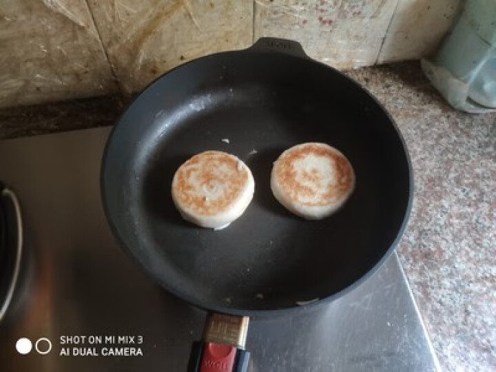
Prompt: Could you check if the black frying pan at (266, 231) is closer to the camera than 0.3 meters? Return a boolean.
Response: False

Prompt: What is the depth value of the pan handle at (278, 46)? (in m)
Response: The camera is 0.695 meters from the pan handle at (278, 46).

